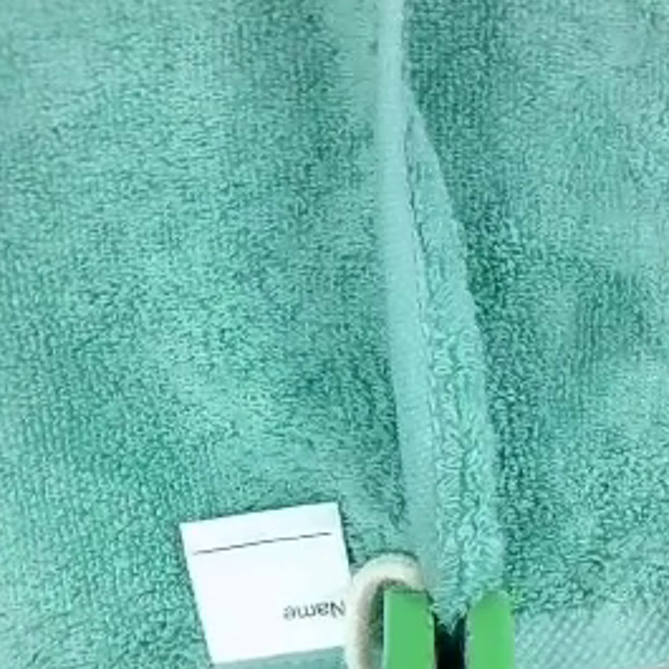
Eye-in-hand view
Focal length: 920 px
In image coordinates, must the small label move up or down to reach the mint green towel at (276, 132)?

Up.

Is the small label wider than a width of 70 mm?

No.

